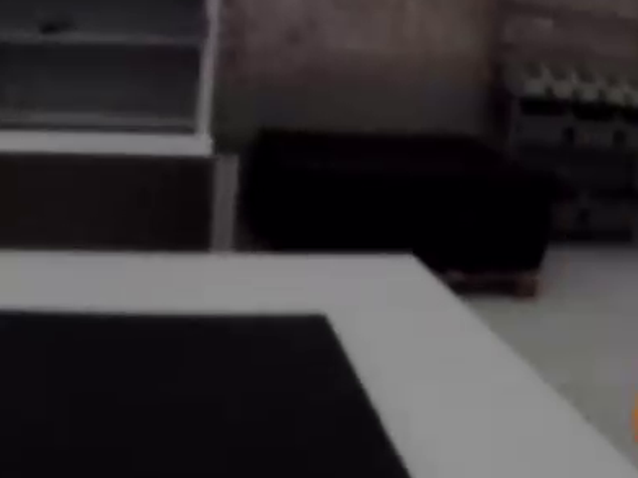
point (607,10) ↔ point (601,163) distance (feet) ... 2.5
point (327,415) distance to camera (feet) ... 2.3
depth to point (23,110) (feet) ... 12.3
measured distance point (327,415) to point (578,377) (feet) ... 7.0
